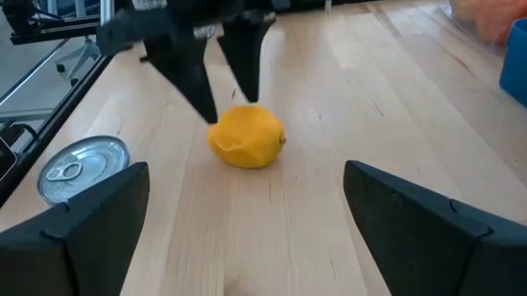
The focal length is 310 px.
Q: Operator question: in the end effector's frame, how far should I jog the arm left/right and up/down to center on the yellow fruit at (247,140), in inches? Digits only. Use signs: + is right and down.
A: (0.5, 2.4)
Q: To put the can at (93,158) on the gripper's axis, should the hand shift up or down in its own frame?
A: down
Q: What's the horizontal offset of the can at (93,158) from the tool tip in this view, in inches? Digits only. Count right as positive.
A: -5.3
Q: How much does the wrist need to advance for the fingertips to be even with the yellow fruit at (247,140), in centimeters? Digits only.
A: 16.3
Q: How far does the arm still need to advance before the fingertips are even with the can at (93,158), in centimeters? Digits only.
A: 17.4
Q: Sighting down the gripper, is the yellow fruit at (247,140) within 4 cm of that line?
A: nope
